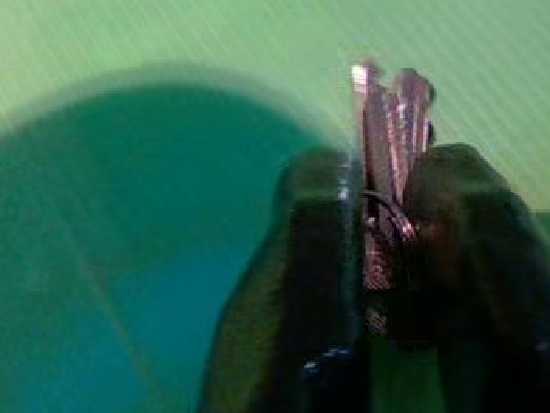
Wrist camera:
| the keys at (387, 133) depth | 0.107 metres |
| point (371, 122) depth | 0.107 metres |
| point (50, 344) depth | 0.109 metres |
| point (206, 211) depth | 0.108 metres |
| point (306, 174) depth | 0.097 metres |
| point (283, 166) depth | 0.106 metres |
